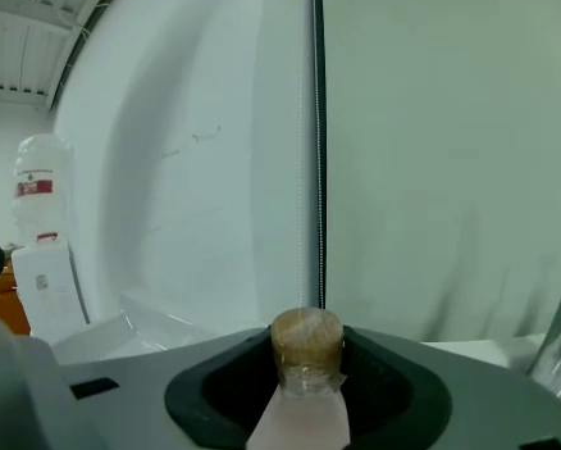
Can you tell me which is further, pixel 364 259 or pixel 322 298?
pixel 322 298

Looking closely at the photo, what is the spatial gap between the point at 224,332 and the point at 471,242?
35.5 cm

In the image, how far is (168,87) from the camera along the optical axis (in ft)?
0.738

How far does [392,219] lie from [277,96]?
0.747 ft

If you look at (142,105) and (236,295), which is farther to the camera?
(142,105)

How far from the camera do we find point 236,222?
0.185m

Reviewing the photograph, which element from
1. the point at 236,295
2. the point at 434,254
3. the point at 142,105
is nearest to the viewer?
the point at 236,295

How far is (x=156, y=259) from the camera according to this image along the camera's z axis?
264 mm

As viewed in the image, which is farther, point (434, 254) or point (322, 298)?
point (322, 298)

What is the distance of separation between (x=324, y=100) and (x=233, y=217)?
0.255 m

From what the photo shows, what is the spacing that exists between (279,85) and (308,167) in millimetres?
121

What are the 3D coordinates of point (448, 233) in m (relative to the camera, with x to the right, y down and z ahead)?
(0.242, 0.012, 0.218)

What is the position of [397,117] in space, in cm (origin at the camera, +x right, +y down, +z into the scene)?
(17.1, -16.4, 23.7)

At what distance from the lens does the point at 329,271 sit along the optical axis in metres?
0.303

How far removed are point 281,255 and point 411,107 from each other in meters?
0.289

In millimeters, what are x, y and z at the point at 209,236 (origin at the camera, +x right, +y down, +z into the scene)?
(-77, 12, 205)

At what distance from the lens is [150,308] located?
0.246m

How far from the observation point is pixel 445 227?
22.0 cm

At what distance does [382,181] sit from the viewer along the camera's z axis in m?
0.257

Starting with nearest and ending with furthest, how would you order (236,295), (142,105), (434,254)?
(236,295), (434,254), (142,105)

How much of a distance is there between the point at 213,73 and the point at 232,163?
0.115 m

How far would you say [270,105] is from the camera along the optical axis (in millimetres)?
195

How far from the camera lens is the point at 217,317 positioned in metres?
0.210
